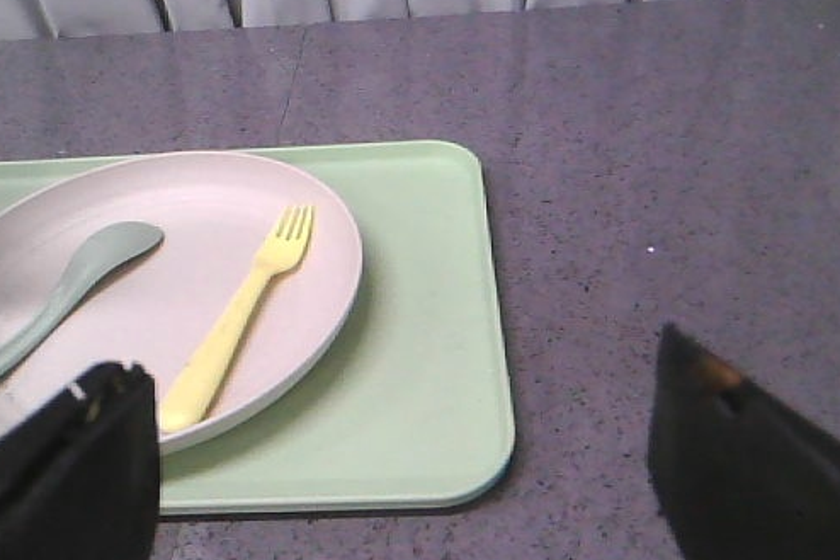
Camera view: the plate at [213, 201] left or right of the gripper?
left
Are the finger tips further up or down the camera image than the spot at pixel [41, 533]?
up
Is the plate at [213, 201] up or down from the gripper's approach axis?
down
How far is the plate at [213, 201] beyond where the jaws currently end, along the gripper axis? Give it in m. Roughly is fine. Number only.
0.38
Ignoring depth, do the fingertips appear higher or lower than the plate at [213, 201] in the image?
lower
